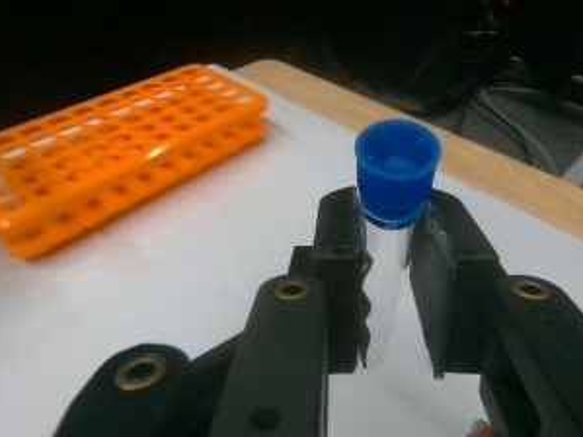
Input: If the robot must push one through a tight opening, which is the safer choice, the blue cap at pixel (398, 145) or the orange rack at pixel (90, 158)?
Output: the blue cap
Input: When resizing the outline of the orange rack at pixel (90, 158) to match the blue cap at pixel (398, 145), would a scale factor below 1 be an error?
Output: no
